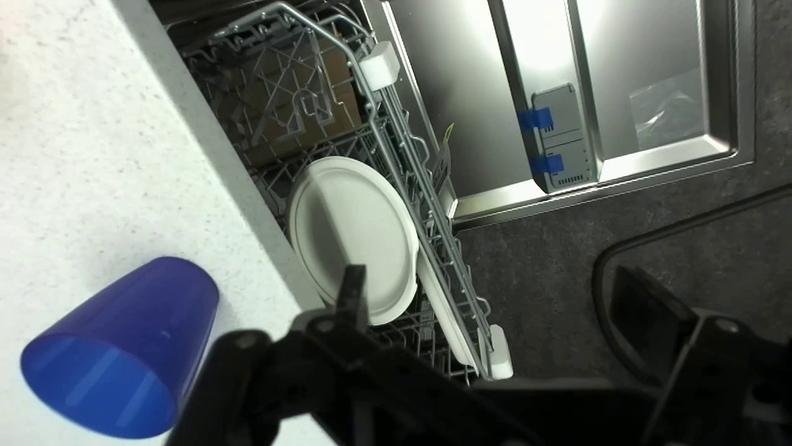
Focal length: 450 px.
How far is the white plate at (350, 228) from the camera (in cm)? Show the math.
Actual size ≈ 17.4 cm
Edge pixels: (311, 163), (400, 314)
Size in pixels = sqrt((400 - 311)^2 + (314 - 163)^2) = 175 px
Distance from the camera = focal length * actual size / size in pixels = 450 * 17.4 / 175 = 44.7 cm
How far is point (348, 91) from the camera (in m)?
0.398
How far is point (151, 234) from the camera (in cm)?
27.3
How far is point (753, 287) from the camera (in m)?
1.232
